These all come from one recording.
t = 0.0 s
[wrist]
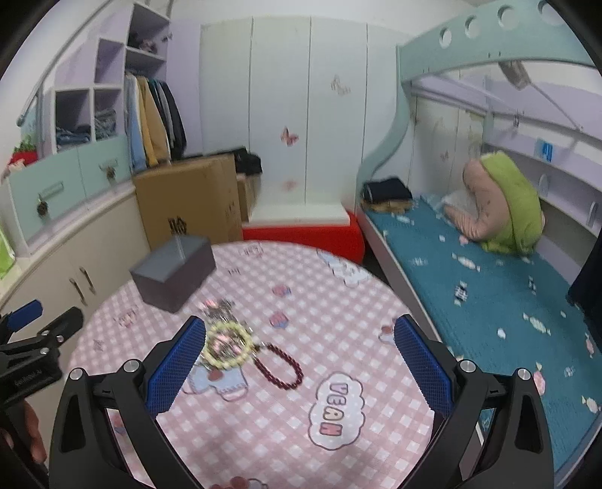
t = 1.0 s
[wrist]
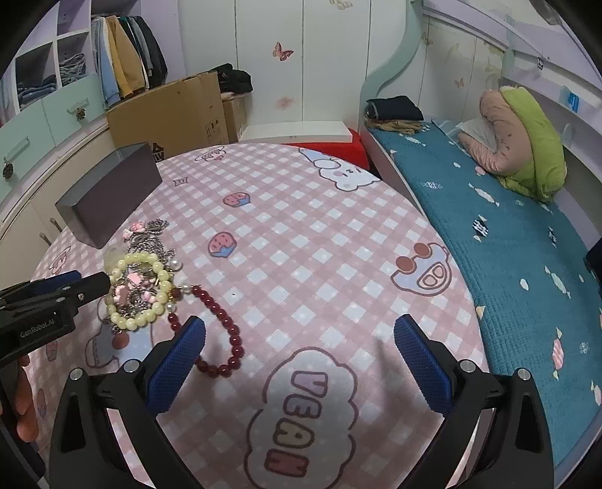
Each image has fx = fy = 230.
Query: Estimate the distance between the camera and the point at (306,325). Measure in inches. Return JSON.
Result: {"value_in": 5.8}
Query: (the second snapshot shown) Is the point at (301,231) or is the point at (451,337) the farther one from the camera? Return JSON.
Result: {"value": "point at (301,231)"}
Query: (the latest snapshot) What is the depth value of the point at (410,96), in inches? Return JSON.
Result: {"value_in": 46.5}
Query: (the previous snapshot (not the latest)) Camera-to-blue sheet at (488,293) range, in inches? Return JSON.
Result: {"value_in": 29.1}
